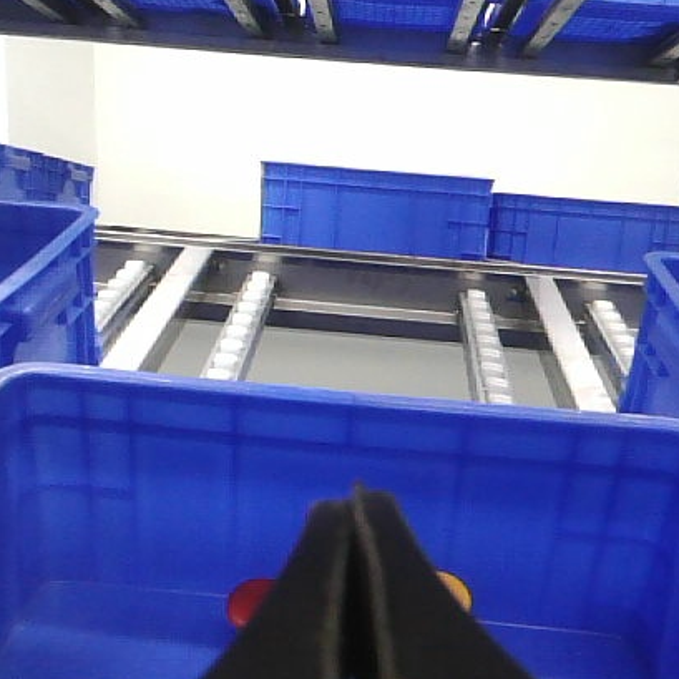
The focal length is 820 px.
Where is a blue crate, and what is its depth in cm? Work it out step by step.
Pixel: (314, 205)
Endpoints: (262, 202), (489, 220)
Size in the image = √((489 - 262)² + (220 - 202)²) = 228 px
Actual size ≈ 42.9 cm
Depth = focal length × actual size / size in the image = 820 × 42.9 / 228 = 154.3 cm
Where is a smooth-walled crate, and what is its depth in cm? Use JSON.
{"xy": [19, 593], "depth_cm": 52.3}
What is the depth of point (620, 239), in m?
1.896
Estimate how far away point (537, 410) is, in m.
0.488
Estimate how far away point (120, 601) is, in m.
0.544
